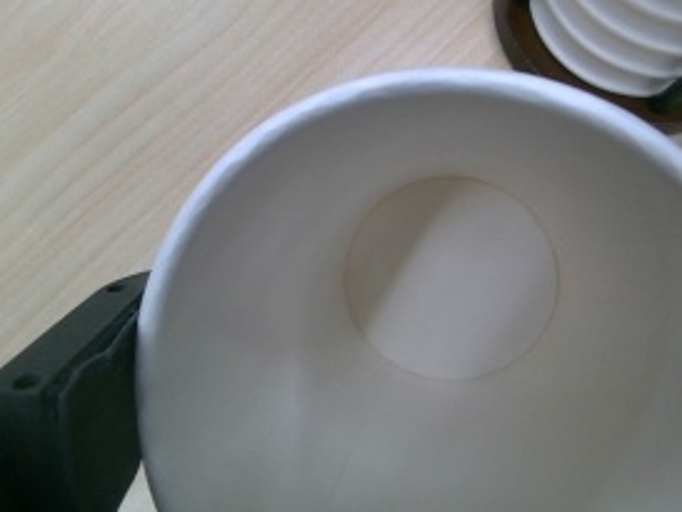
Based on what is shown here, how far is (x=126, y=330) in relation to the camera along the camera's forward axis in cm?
7.4

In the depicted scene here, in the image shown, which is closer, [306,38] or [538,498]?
[538,498]

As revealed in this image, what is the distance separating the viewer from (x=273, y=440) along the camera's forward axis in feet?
0.311

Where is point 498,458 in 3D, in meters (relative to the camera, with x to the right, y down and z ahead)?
(0.031, 0.039, 0.104)

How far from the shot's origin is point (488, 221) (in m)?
0.132

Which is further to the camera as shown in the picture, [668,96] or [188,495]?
[668,96]

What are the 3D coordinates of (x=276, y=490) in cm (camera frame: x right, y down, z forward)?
(-1.1, 3.9, 9.0)

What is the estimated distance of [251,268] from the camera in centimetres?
9.1

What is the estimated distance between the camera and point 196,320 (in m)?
0.083

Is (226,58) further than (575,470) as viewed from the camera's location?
Yes

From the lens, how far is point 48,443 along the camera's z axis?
62mm

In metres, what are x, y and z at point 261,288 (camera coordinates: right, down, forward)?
(-0.014, 0.006, 0.095)

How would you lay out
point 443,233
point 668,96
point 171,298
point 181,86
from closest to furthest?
point 171,298 → point 443,233 → point 668,96 → point 181,86

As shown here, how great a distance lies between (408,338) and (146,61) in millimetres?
150

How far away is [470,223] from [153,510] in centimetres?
13.7

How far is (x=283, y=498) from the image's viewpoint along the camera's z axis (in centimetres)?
9.0

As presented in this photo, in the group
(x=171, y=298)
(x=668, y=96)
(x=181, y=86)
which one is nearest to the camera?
(x=171, y=298)

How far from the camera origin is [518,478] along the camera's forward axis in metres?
0.097

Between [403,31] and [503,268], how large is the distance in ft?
0.393

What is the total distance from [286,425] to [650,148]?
73mm

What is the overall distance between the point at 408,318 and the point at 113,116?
0.139 metres

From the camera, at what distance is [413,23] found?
212 mm
